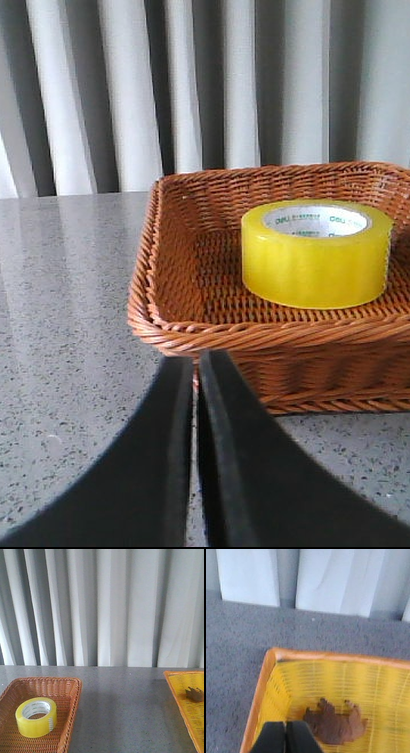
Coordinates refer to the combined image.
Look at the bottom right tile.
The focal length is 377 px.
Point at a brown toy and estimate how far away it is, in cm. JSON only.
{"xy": [335, 722], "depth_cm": 47.6}
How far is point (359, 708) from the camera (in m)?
0.506
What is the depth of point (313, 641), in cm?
60.4
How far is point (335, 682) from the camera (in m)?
0.509
